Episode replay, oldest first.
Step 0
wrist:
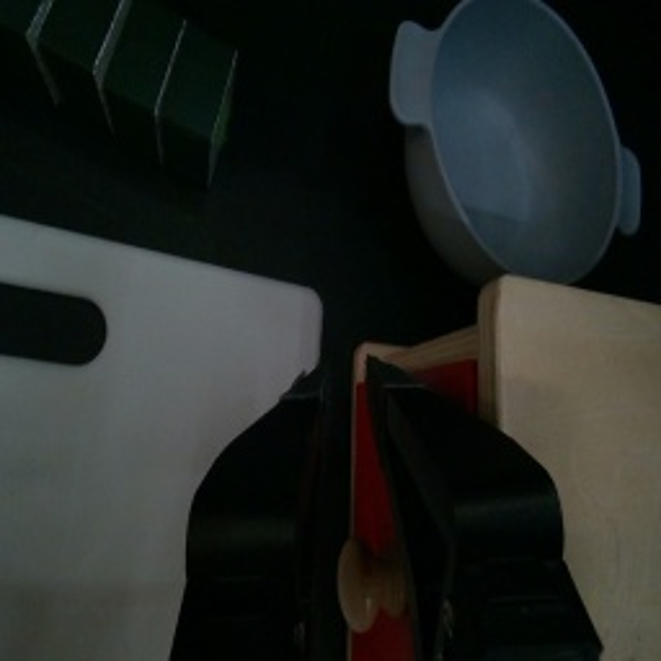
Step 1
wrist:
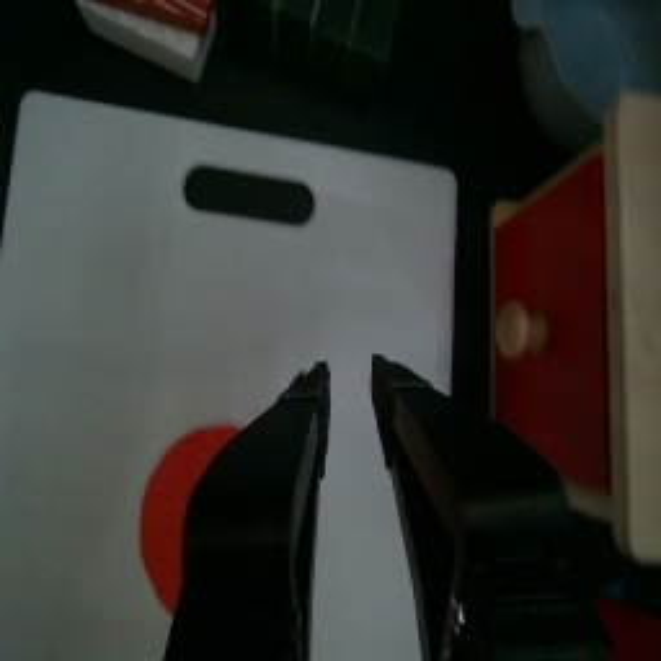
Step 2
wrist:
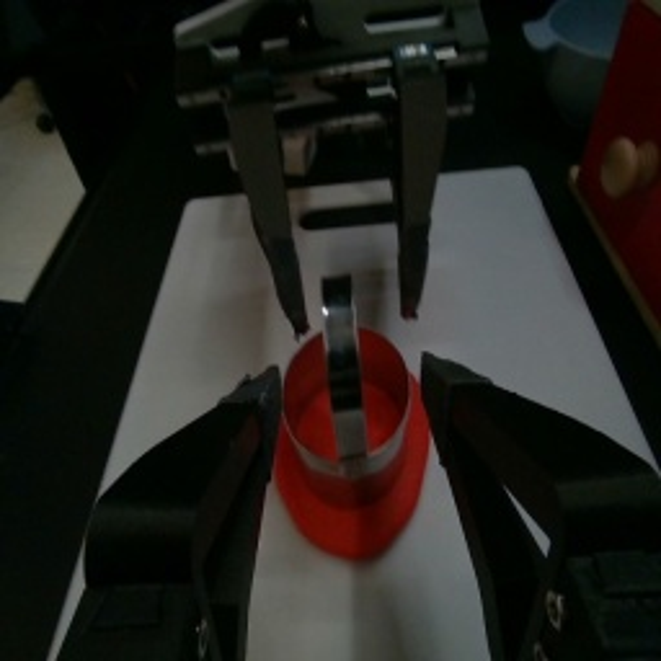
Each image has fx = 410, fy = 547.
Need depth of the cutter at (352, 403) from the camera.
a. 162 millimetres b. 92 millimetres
a. 162 millimetres
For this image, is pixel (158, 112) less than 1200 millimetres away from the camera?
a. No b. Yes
b. Yes
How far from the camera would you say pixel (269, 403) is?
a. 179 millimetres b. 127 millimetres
b. 127 millimetres
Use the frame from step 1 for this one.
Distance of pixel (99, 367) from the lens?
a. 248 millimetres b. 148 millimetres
a. 248 millimetres
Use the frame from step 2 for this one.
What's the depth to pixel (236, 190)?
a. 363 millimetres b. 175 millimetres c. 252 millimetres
a. 363 millimetres
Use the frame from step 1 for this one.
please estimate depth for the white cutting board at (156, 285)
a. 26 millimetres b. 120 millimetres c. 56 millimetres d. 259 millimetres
d. 259 millimetres
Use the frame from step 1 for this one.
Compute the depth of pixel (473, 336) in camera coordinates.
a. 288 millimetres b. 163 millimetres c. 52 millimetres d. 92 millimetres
a. 288 millimetres
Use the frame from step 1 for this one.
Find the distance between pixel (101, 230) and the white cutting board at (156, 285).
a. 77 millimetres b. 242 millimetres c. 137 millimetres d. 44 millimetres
d. 44 millimetres
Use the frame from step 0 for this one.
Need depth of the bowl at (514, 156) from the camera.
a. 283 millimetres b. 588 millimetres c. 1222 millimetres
a. 283 millimetres
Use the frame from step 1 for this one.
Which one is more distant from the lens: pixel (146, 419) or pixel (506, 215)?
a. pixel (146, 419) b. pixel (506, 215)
b. pixel (506, 215)
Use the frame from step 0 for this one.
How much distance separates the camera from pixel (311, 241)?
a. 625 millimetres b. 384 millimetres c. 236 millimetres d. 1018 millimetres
c. 236 millimetres
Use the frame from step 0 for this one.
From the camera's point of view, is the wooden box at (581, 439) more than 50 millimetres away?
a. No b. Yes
b. Yes
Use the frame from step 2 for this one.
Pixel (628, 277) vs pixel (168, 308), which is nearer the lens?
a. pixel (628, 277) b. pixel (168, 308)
a. pixel (628, 277)
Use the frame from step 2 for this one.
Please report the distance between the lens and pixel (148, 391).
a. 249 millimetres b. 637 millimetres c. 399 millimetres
a. 249 millimetres
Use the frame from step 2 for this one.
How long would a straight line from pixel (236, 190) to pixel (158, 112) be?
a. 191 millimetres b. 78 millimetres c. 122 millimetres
a. 191 millimetres
